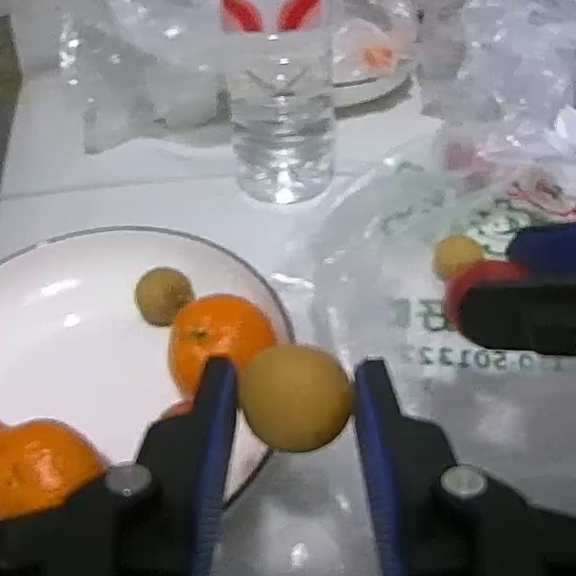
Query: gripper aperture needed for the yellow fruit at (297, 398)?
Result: approx. 0.9 inches
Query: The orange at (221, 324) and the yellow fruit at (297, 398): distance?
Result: approx. 3.9 inches
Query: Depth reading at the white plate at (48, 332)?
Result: approx. 10.0 inches
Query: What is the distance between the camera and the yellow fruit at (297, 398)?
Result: approx. 4.4 inches
